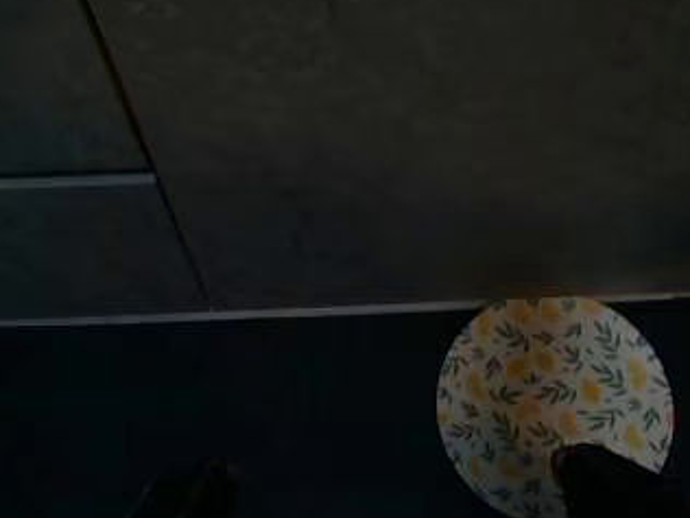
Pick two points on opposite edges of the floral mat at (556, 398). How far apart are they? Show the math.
True size ≈ 19.1 cm
Opposite edges: (449, 458), (651, 346)
Apparent size = √((651 - 449)² + (458 - 346)²) = 231 px
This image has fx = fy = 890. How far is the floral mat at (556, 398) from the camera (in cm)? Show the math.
Distance = focal length × true size / apparent size = 890 × 19.1 / 231 = 73.6 cm
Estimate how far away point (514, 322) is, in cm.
72.5
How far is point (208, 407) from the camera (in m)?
0.707
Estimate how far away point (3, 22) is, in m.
0.278
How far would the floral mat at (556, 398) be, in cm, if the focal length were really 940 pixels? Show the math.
Distance = focal length × true size / apparent size = 940 × 19.1 / 231 = 77.7 cm
